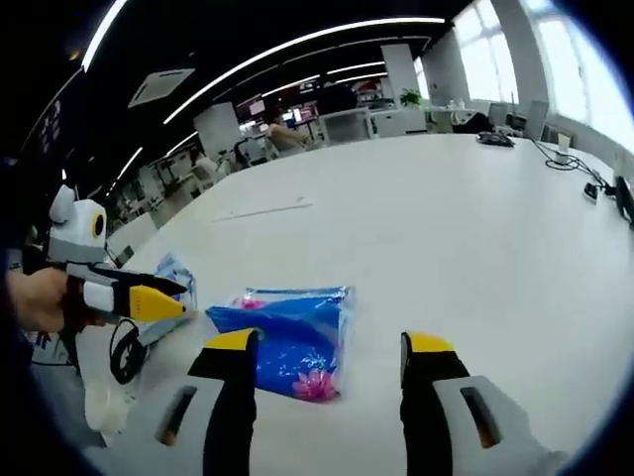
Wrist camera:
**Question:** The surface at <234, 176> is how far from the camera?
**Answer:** 102.9 centimeters

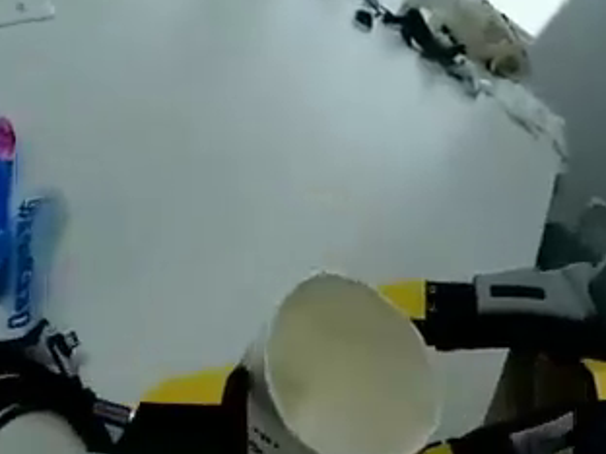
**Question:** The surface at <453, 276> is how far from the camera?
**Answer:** 36.9 centimeters

